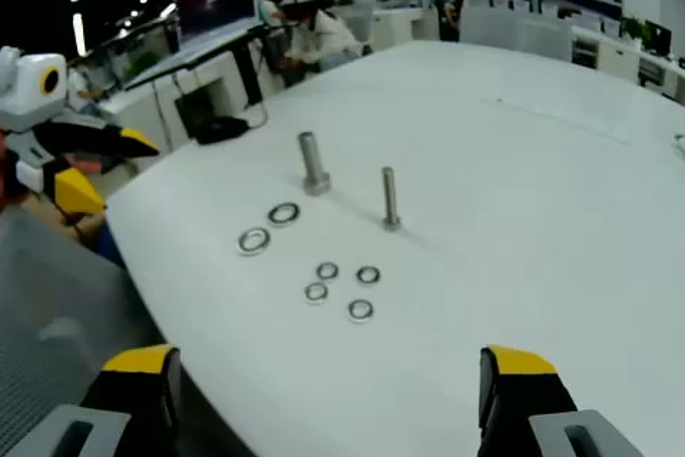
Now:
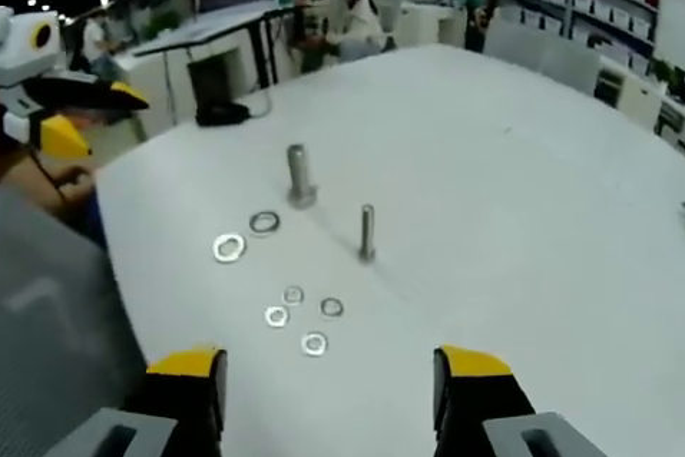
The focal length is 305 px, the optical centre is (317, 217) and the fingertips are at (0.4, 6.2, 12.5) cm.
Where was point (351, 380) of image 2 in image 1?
[404, 337]
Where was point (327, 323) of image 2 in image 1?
[367, 289]
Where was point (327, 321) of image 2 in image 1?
[367, 288]
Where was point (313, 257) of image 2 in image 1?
[339, 233]
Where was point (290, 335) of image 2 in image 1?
[331, 307]
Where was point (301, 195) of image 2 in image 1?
[316, 181]
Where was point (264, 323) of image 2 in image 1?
[302, 300]
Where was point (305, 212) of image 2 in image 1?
[323, 197]
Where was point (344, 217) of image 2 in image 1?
[363, 193]
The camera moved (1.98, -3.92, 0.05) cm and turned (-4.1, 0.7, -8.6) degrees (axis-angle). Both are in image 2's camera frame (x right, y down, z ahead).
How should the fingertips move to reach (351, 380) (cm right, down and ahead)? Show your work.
Same point in image 1: (404, 337)
Lens distortion: too large to triangulate
Estimated depth: about 19.2 cm
Right of the camera: about 2.4 cm
Down from the camera: about 11.5 cm
Offset = (right, down, depth) - fingertips = (2.4, 11.5, 19.2) - (0.4, 6.2, 12.5) = (2.0, 5.3, 6.7) cm
If I closed now, would that point be between the fingertips? no
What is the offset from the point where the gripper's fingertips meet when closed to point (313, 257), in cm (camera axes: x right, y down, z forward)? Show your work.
Same point in image 1: (339, 233)
Lens distortion: small
Corrected for the turn = (339, 233) rotated by (4.1, -0.7, 8.6) degrees = (334, 214)
Shift in y = 214 - 257 = -43 px
Pixels from centre = 214 - 217 = -3 px
Depth = (focal length * move down - pixels from centre * move ahead) / shift = (305 * (-3.92) - (-3) * 0.05) / (-43) = (-1195.6 - (-0.15)) / (-43) = -1195.45 / (-43) = 27.8 cm
Right of the camera = (x - centre x) * depth / focal length = (313 - 317) * 27.8 / 305 = -0.4 cm
Down from the camera = (y - centre y) * depth / focal length = (257 - 217) * 27.8 / 305 = 3.6 cm
Offset = (right, down, depth) - fingertips = (-0.4, 3.6, 27.8) - (0.4, 6.2, 12.5) = (-0.8, -2.6, 15.3) cm
If I closed now, would that point be between the fingertips? no
